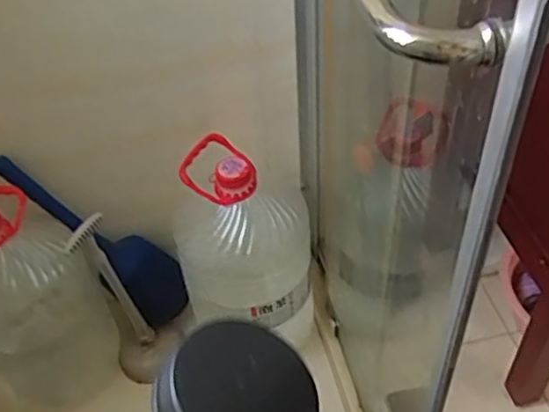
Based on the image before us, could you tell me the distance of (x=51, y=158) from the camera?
1143 mm

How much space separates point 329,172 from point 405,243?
19.1 centimetres

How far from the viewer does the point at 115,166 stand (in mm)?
1178

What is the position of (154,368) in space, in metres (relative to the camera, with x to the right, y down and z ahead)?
(-0.239, 0.323, 1.306)

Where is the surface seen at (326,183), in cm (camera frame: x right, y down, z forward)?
(9.5, -4.1, 120.0)

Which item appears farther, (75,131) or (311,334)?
(311,334)

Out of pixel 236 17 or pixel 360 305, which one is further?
pixel 360 305

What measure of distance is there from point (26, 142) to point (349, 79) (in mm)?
561

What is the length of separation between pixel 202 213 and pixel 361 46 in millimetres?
376

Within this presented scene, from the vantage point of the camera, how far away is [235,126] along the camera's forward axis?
1.190m

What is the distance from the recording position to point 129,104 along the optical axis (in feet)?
3.613

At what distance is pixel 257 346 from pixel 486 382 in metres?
1.121

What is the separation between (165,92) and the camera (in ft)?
3.608

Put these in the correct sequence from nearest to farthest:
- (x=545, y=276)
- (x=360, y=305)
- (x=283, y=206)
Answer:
(x=545, y=276) < (x=283, y=206) < (x=360, y=305)

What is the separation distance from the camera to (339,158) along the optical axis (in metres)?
1.189

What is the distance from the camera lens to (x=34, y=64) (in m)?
1.023

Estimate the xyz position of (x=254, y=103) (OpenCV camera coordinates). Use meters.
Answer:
(-0.035, -0.182, 1.168)

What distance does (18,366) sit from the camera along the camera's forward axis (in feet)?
4.202

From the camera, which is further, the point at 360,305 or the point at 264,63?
the point at 360,305

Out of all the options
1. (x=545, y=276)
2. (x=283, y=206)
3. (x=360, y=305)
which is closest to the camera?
(x=545, y=276)

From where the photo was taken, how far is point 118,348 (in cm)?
133.4

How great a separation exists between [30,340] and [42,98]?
0.411 metres

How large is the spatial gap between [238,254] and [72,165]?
34.0 cm
